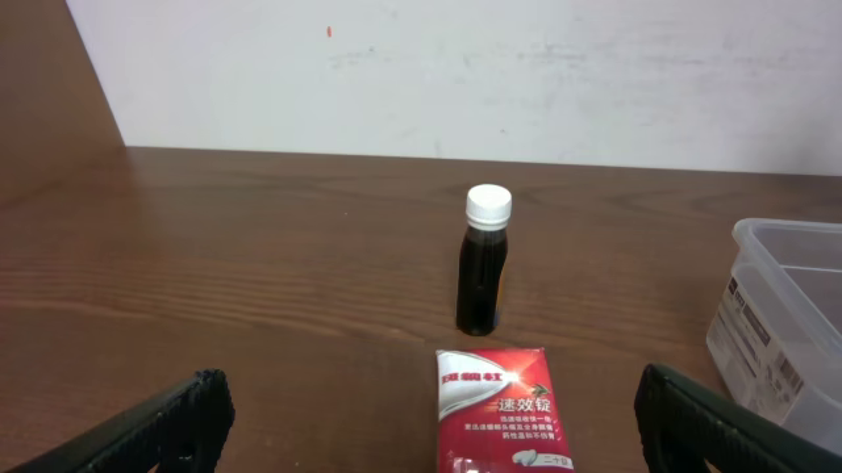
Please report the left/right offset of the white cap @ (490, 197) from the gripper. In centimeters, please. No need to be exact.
Right: 4 cm.
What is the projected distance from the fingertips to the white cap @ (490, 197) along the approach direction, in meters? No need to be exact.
0.19 m.
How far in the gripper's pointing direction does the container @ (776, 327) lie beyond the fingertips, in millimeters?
109 mm.
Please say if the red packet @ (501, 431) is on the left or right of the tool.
Right.
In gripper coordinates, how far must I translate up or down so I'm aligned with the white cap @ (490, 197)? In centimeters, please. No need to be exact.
Down: 3 cm.
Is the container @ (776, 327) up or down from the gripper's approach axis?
Down.
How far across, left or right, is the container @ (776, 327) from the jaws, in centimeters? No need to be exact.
Right: 19 cm.
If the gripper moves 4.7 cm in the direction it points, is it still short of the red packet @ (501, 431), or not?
Yes.
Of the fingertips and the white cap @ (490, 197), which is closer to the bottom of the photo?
The fingertips.
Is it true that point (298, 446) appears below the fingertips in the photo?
Yes.
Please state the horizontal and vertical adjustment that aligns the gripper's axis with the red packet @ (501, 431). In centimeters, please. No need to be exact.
Right: 4 cm, down: 12 cm.
